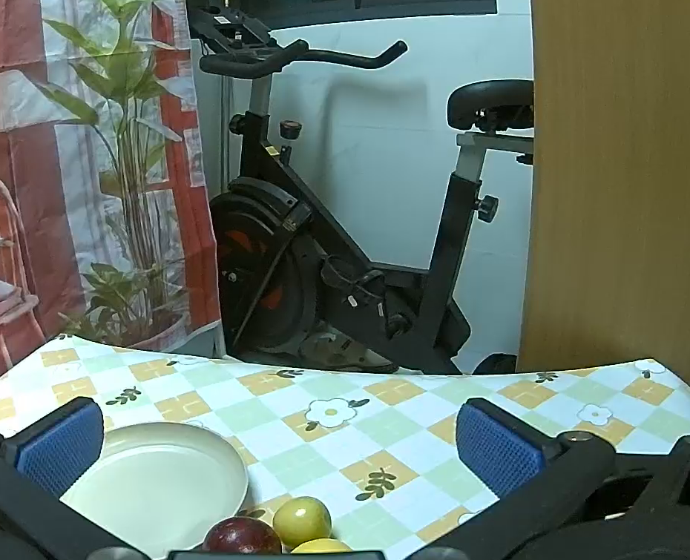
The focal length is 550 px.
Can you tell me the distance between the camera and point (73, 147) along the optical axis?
3.338 ft

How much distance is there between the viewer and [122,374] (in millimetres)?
670

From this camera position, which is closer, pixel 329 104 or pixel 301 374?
pixel 301 374

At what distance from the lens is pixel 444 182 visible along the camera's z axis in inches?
54.61

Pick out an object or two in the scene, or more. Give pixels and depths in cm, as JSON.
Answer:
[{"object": "yellow-green fruit", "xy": [301, 518], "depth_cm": 39.7}, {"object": "plate", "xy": [162, 483], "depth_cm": 47.5}, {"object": "dark red fruit", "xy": [242, 536], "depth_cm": 35.8}]

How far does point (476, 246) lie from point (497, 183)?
174 mm

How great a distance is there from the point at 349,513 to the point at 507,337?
1054 mm

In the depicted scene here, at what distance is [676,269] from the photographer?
1.939ft

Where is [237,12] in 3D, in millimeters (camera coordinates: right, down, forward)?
(-273, -712, 1335)

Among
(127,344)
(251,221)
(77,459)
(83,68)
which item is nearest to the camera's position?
(77,459)

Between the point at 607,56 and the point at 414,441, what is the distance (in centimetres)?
48.2

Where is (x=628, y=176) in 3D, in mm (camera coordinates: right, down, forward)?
(342, -120, 593)

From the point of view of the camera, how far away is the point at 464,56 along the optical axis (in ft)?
4.060

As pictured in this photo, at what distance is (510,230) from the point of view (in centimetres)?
132.2

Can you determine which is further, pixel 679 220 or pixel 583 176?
pixel 583 176

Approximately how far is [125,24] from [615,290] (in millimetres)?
1069

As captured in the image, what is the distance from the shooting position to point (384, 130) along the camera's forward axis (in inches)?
56.52

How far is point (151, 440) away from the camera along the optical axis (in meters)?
0.520
